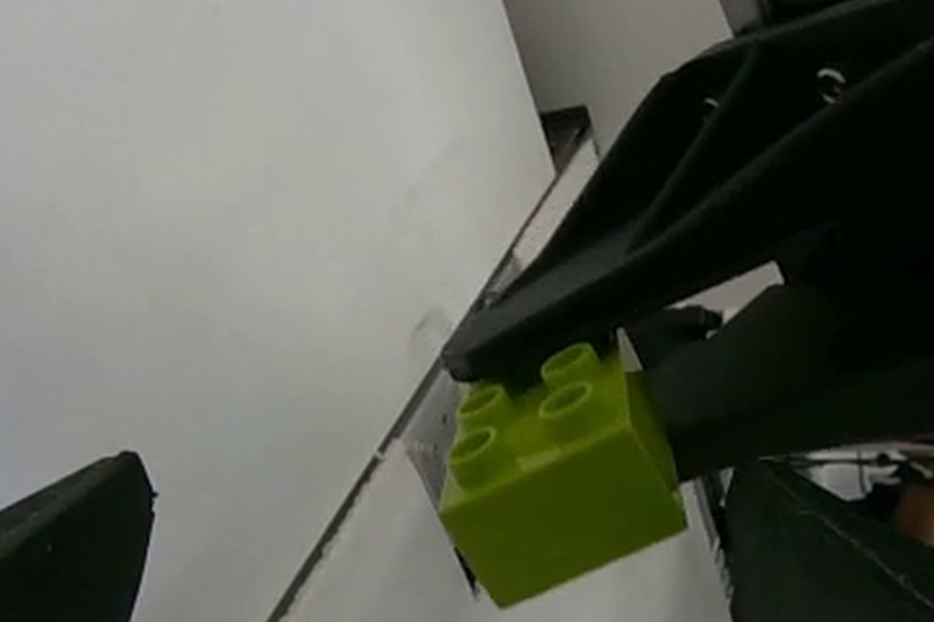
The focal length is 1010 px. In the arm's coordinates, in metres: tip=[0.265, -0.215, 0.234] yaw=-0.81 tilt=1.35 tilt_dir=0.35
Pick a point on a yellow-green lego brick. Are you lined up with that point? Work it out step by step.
Yellow-green lego brick: at (558, 468)
Going straight down, the gripper lands at: (433, 477)
Gap right in the image ≈ 0.003 m
Gap up in the image ≈ 0.000 m
Image right, in the arm's axes = (cos(yaw), sin(yaw)) = (cos(-0.81), sin(-0.81)) = (0.689, -0.724)
Image up, in the arm's axes = (-sin(yaw), cos(yaw)) = (0.724, 0.689)
Move = gap right × image right + gap up × image up = 0.003 × (0.689, -0.724) + 0.000 × (0.724, 0.689) = (0.002, -0.002) m
New position = tip + move = (0.265, -0.215) + (0.002, -0.002) = (0.267, -0.217) m
Distance to move = √(0.002² + (-0.002)²) = 0.003 m
Lined up (within 0.02 m)? 0.003 < 0.02, so yes
